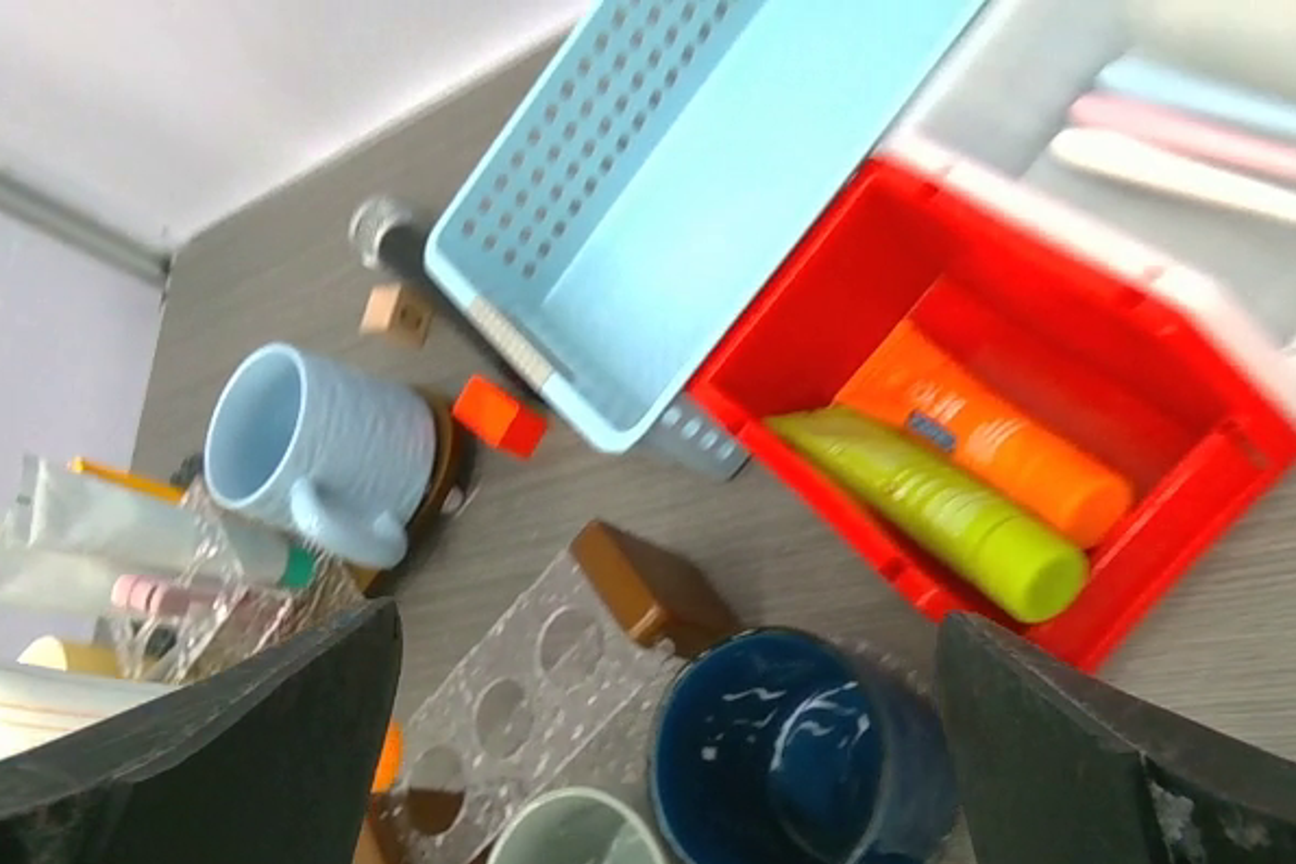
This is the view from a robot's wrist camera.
<question>Which lies at the greater depth: the orange toothpaste tube at (913, 390) or the green tube at (989, 542)?</question>
<answer>the orange toothpaste tube</answer>
<question>The blue mug at (323, 434) width in m?</question>
<answer>around 0.127 meters</answer>
<question>Would you mind estimating how wide the green tube at (989, 542) is in m?</question>
<answer>around 0.031 meters</answer>
